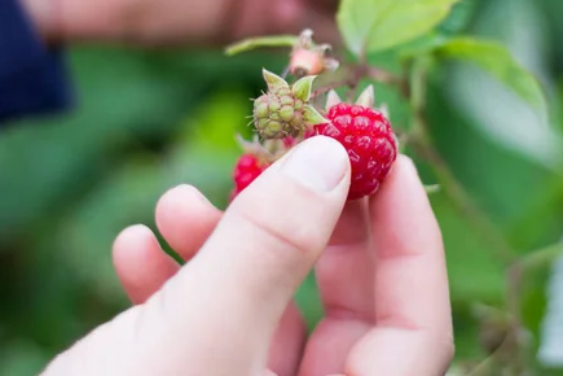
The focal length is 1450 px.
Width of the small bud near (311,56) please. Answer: 10 millimetres
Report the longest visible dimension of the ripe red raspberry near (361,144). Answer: 19 millimetres
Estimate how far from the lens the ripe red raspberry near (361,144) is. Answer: 307 millimetres
